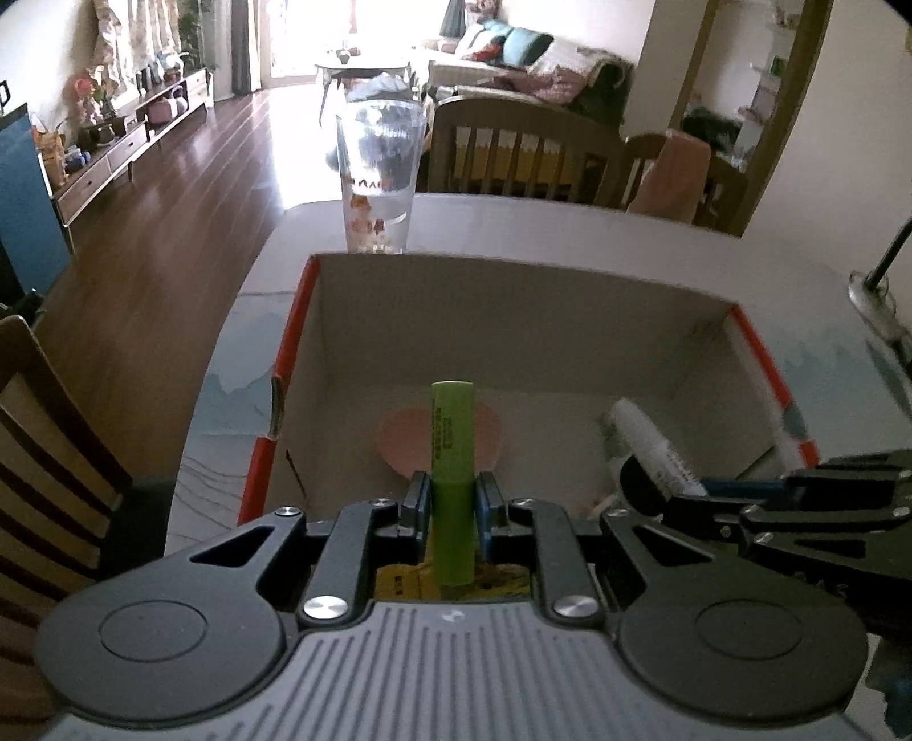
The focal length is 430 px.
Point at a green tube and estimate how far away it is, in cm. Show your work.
Location: (451, 397)
Opposite edges: (452, 381), (453, 585)
Size in the image = √((453 - 452)² + (585 - 381)²) = 204 px
Physical size ≈ 7.6 cm
Distance from the camera = focal length × physical size / size in the image = 430 × 7.6 / 204 = 16.0 cm
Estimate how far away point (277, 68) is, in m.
3.448
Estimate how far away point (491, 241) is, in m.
0.445
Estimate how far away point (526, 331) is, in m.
0.270
